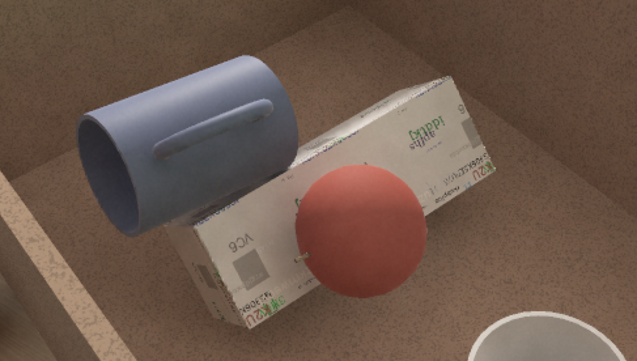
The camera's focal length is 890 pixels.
What is the distance between the camera and the mug seen at (198, 166), in centimetres? Number only. -> 50.3
depth check: the spot at pixel (415, 221) vs the spot at pixel (437, 144), which is farther -> spot at pixel (437, 144)
Which is nearest the camera out of the spot at pixel (126, 294) and the spot at pixel (476, 351)? -> spot at pixel (476, 351)
Distance of the box seen at (259, 217) from the lens, in centimetres? Number only. -> 54.9
camera to the spot at pixel (166, 56) distance pls
In centimetres, please. Number only. -> 72.7
